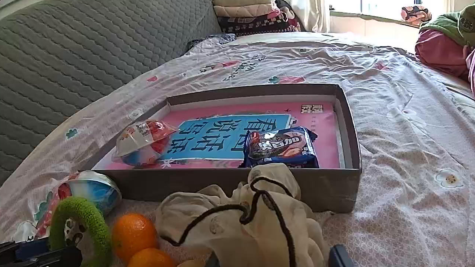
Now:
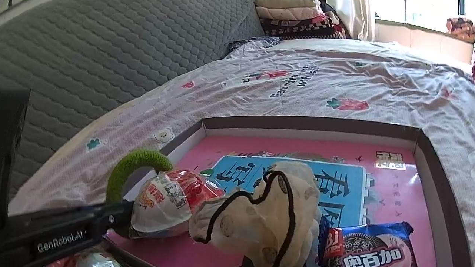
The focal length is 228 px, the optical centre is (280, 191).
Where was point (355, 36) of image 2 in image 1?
[310, 29]
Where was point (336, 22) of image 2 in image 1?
[291, 16]
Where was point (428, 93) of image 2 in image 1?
[362, 67]
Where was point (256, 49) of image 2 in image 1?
[213, 45]
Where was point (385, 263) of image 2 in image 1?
[287, 144]
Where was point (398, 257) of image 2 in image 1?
[297, 140]
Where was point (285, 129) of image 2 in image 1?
[231, 97]
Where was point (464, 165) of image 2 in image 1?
[381, 110]
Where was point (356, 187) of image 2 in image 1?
[282, 125]
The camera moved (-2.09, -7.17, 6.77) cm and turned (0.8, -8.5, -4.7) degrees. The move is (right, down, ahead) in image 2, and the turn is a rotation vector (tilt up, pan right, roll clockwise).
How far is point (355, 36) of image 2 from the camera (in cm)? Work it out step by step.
In image 1: (310, 29)
Lens distortion: too large to triangulate
Estimated depth ≈ 188.0 cm
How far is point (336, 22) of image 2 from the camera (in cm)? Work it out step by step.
In image 1: (291, 16)
Lens distortion: too large to triangulate
Estimated depth ≈ 166.1 cm
